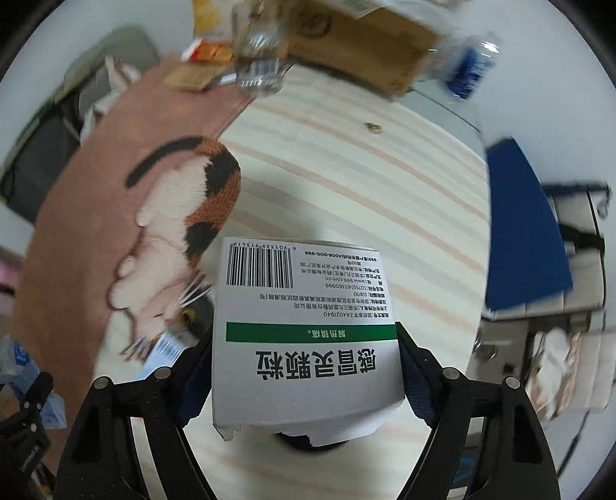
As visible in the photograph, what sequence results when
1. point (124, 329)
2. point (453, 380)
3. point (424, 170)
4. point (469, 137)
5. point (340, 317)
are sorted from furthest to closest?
point (469, 137) > point (424, 170) > point (124, 329) > point (340, 317) > point (453, 380)

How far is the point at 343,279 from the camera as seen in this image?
4.19 inches

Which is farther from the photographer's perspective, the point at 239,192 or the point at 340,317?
the point at 239,192

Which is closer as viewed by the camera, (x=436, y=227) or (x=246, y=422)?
(x=246, y=422)

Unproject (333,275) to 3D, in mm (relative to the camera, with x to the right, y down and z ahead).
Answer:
(12, 7, 106)

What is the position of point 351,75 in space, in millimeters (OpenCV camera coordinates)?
(77, -320, 316)

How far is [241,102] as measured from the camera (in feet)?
0.893

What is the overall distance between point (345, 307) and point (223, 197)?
19.1 cm

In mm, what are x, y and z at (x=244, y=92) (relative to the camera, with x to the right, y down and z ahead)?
(-90, -242, 272)

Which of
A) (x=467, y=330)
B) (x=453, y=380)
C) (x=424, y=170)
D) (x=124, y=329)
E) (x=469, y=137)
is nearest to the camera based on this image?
(x=453, y=380)

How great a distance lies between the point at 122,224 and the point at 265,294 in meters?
0.237

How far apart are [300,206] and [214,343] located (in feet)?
0.609

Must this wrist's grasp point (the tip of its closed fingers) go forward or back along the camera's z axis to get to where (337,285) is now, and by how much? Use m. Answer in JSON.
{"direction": "back", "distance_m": 0.025}

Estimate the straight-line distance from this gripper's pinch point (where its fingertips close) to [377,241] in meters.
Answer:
0.147

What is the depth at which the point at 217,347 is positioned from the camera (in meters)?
0.079

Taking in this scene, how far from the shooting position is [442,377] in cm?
6.8

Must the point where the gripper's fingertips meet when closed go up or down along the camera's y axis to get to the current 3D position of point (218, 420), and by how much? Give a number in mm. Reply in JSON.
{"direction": "down", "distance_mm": 19}

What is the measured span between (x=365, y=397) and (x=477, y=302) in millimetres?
253

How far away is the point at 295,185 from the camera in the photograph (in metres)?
0.247

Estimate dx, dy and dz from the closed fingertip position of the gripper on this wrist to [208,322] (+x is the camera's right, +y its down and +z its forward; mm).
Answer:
(-92, 20, 74)

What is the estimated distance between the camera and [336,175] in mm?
256

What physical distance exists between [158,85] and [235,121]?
214 mm

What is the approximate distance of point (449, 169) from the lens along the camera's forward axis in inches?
11.36

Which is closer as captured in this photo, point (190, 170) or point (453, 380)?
point (453, 380)

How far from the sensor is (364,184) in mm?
258

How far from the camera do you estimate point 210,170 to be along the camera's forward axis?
240 mm

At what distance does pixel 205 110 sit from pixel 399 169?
0.276 metres
